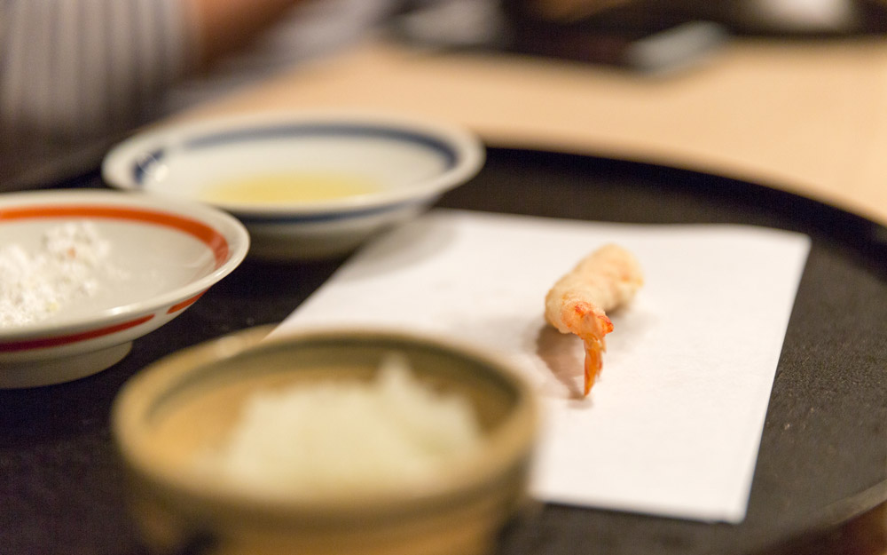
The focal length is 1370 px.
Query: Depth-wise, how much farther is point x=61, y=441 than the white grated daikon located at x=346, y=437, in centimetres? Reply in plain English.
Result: Point x=61, y=441 sits 7.9 centimetres further back.
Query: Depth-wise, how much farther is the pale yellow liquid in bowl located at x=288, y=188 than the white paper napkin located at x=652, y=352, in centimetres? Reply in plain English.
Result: The pale yellow liquid in bowl located at x=288, y=188 sits 11.9 centimetres further back.
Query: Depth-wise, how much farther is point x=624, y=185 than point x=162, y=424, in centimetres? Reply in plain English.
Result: Point x=624, y=185 sits 28.3 centimetres further back.
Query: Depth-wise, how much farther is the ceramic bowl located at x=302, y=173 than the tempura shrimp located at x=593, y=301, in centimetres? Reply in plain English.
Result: The ceramic bowl located at x=302, y=173 sits 14.1 centimetres further back.
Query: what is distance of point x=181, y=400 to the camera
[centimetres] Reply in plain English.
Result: I'd estimate 35.8 centimetres.
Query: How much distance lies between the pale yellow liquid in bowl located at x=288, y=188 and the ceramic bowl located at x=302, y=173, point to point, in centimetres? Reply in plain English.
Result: Straight line: 2.2 centimetres.
